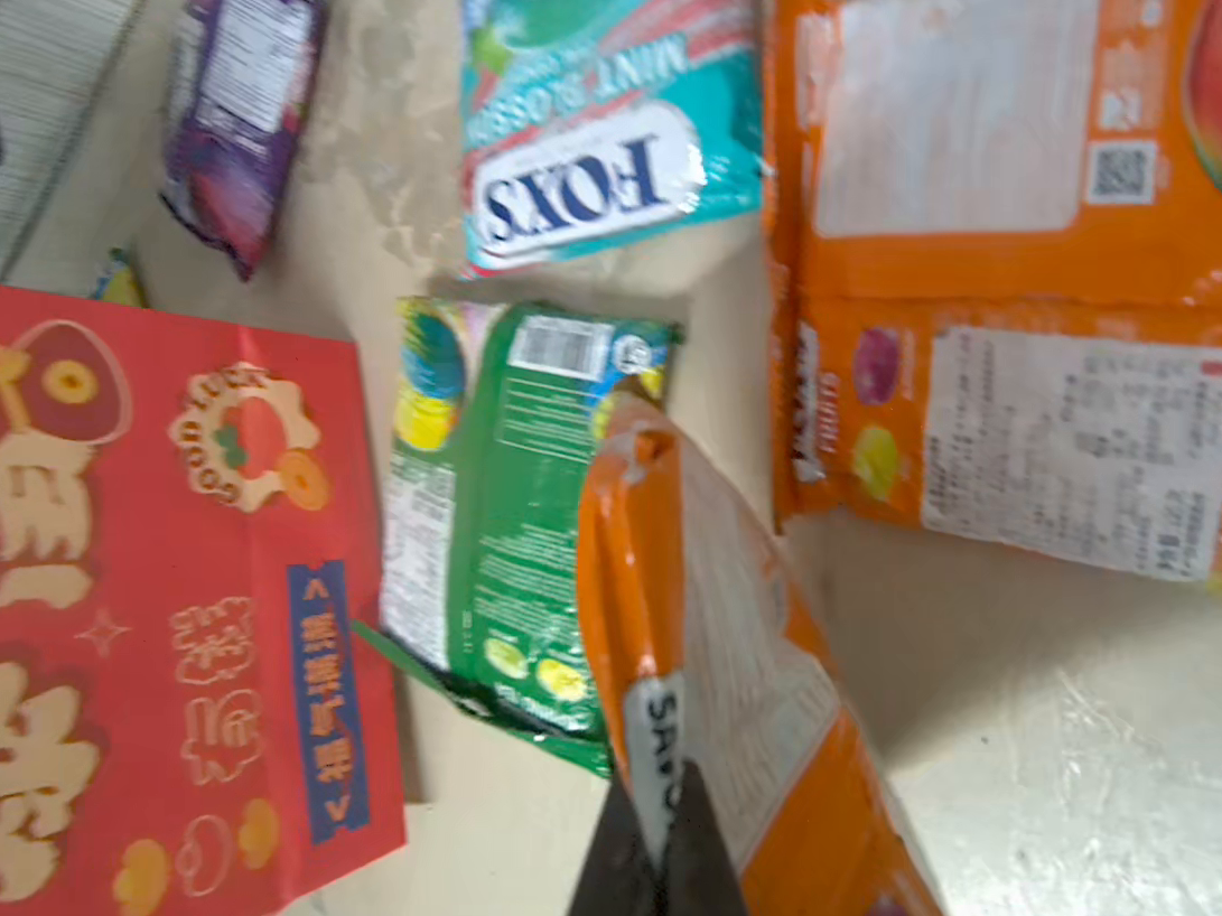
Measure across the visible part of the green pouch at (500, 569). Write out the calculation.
Actual size ~ 14.2 cm
Opposite edges: (478, 718), (541, 304)
Apparent size = sqrt((541 - 478)**2 + (718 - 304)**2) = 419 px
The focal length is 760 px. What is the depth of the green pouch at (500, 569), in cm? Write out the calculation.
Distance = focal length * actual size / apparent size = 760 * 14.2 / 419 = 25.8 cm
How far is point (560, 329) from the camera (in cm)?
25.4
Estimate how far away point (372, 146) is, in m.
0.354
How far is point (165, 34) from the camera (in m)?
0.490
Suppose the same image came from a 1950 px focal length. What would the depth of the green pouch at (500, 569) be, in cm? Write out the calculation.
Distance = focal length * actual size / apparent size = 1950 * 14.2 / 419 = 66.1 cm
